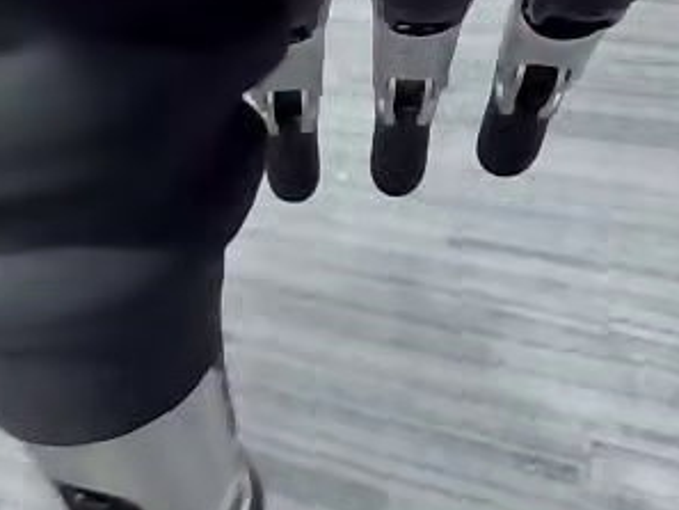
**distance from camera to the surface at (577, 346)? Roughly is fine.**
23 inches.

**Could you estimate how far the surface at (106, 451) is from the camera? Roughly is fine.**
The surface at (106, 451) sits about 5 inches away.

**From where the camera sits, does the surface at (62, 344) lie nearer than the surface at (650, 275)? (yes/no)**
yes

